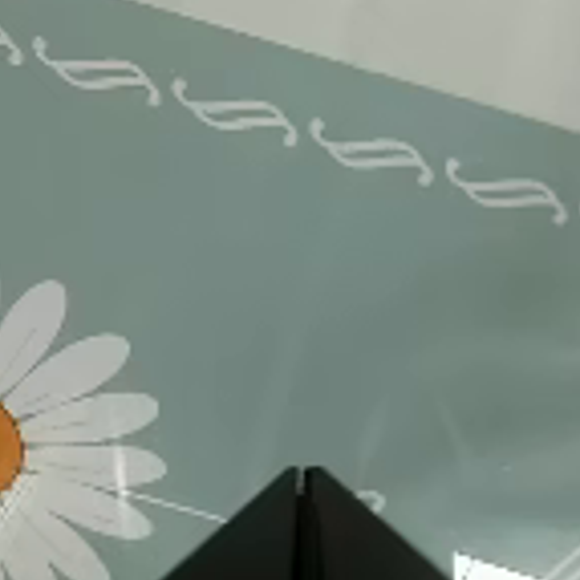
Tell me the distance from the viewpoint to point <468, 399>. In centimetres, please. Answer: Approximately 27.5 cm
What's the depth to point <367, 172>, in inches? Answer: Approximately 10.1 in
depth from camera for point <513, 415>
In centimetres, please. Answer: Approximately 27.5 cm
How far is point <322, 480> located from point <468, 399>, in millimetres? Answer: Approximately 101 mm
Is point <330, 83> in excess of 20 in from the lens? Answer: No
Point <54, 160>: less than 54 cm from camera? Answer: Yes
